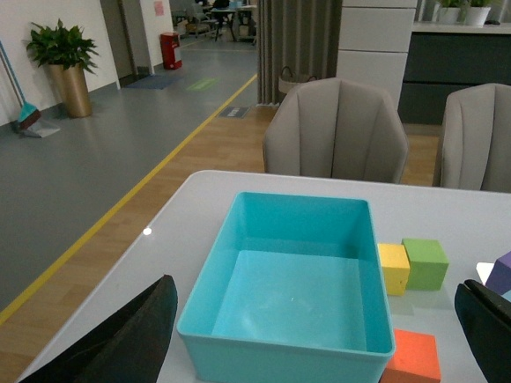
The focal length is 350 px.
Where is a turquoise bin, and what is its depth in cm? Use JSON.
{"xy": [286, 312], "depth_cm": 54.1}
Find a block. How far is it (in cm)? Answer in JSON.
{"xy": [410, 380], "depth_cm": 39.9}
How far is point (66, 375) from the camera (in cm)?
6.3
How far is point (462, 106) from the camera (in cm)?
98.2
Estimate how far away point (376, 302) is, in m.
0.459
